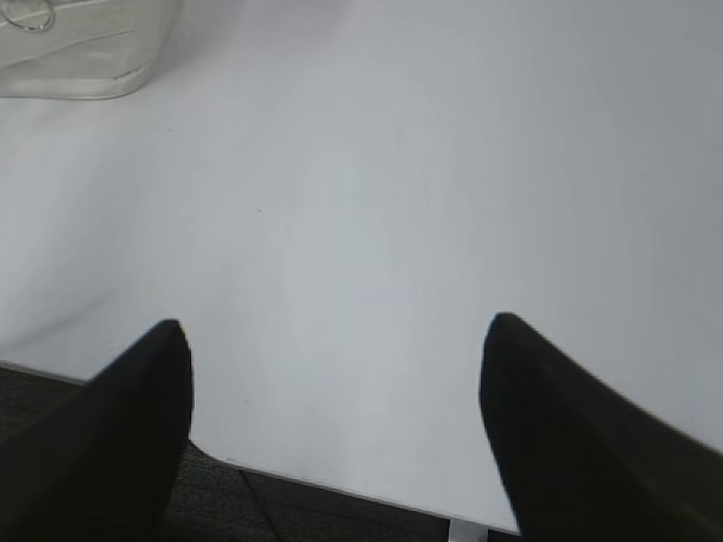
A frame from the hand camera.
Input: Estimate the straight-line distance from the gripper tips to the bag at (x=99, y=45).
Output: 331 millimeters.
